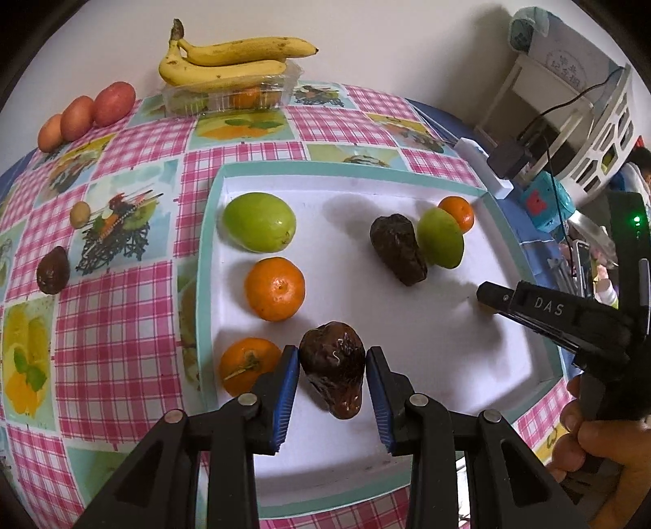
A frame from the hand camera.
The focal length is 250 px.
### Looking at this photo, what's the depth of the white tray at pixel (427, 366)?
Approximately 16.2cm.

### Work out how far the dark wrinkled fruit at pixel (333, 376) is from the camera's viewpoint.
Estimated at 10.5cm.

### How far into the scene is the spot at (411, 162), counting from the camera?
Around 26.3cm.

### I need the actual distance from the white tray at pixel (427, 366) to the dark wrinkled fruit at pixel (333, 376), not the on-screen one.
About 9.0cm apart.

